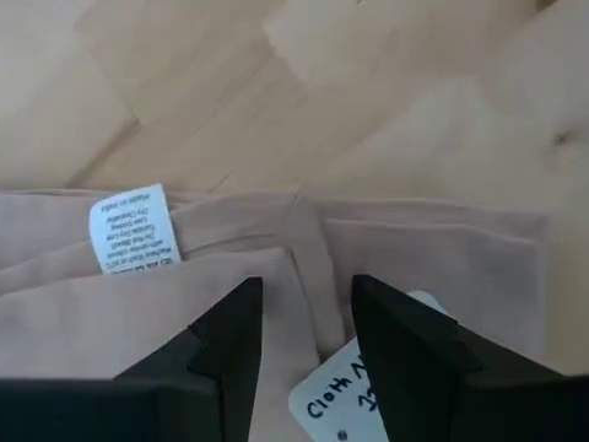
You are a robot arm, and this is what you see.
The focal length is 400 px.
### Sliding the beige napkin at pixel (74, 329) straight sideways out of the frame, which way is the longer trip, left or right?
right

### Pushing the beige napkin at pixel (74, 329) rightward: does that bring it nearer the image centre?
yes

